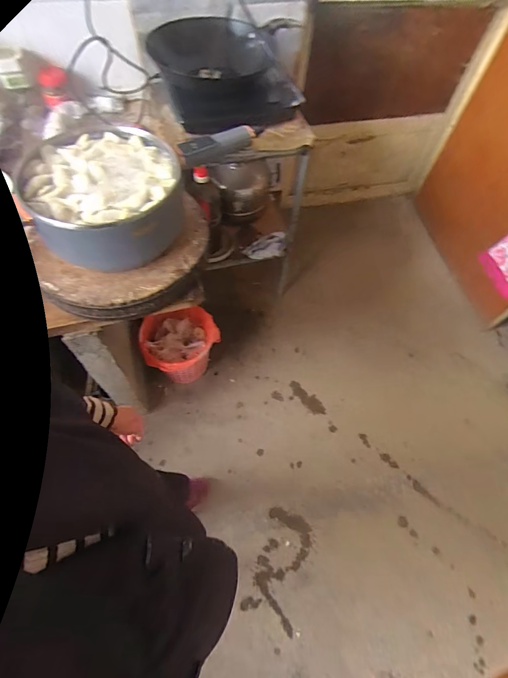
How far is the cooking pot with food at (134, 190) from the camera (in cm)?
67.7
